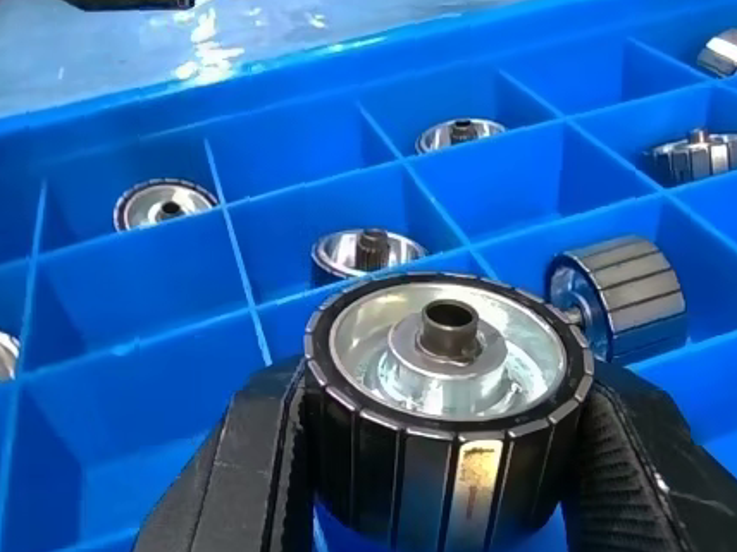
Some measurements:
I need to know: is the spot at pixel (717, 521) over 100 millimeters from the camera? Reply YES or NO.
NO.
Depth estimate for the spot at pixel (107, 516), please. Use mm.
137 millimeters.
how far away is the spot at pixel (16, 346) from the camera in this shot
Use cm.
15.5 centimeters.
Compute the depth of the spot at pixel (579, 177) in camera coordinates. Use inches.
7.6 inches.
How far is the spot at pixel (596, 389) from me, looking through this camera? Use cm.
8.1 centimeters.
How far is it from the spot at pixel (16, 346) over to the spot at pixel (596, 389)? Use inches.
5.2 inches.
